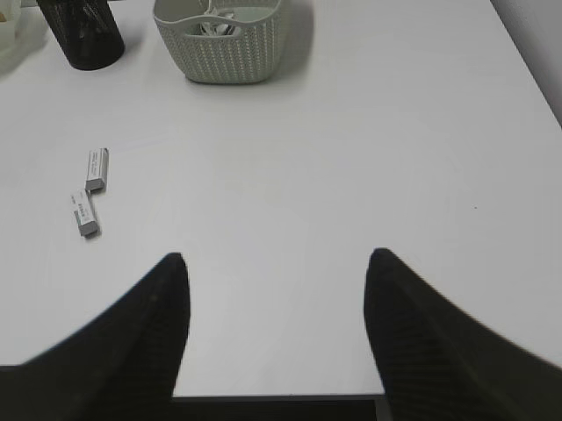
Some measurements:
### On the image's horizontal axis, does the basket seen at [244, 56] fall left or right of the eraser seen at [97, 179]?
Right.

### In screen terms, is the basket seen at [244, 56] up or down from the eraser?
Up.

